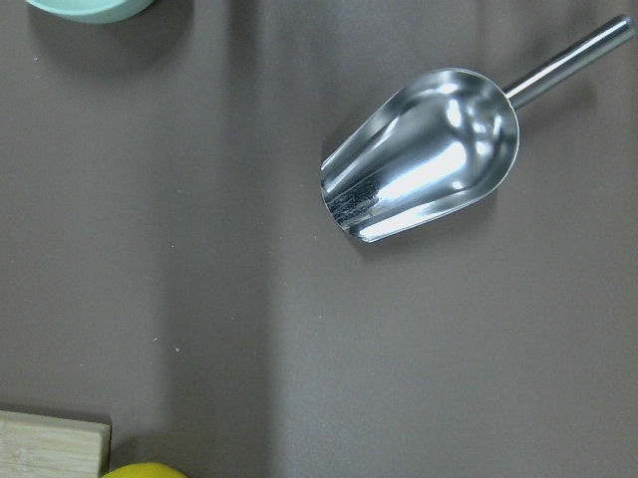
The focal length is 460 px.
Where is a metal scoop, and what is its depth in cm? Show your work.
Pixel: (437, 148)
Edges: (457, 68), (508, 171)
Size in pixels = √((508 - 457)² + (171 - 68)²) = 115 px
Actual size ≈ 8.1 cm
Depth = focal length · actual size / size in pixels = 460 · 8.1 / 115 = 32.4 cm
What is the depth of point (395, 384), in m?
0.368
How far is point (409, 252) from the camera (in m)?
0.367
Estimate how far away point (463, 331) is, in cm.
36.6
